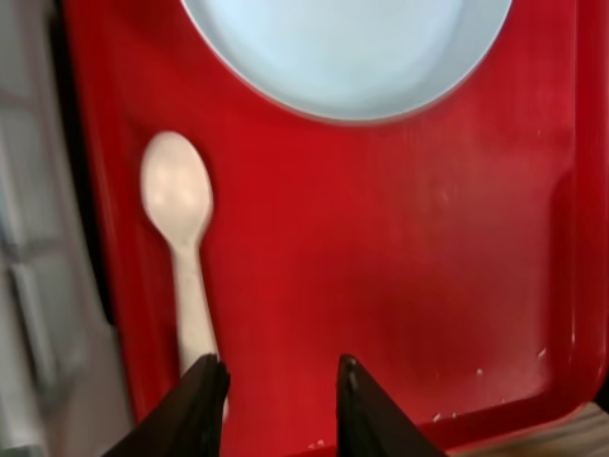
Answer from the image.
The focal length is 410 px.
Q1. Would you say the white spoon at (179, 203) lies more than 410 millimeters from where the camera is? Write 1 for yes and 0 for no.
A1. 0

Q2. Given the spot at pixel (81, 89) and the spot at pixel (407, 92), return the one closer to the camera.
A2. The spot at pixel (81, 89)

Q3. Please tell me the depth of the spot at pixel (53, 288) as seen from the camera. Report lengths in mm. Roughly is fine.
A3. 153 millimeters

Q4. Distance of the red tray at (407, 254) from the lens, in mm? Roughly is fine.
A4. 250 millimeters

Q5. How far is the spot at pixel (263, 182) from the white spoon at (179, 203), in mm? Roughly is fine.
A5. 46 millimeters

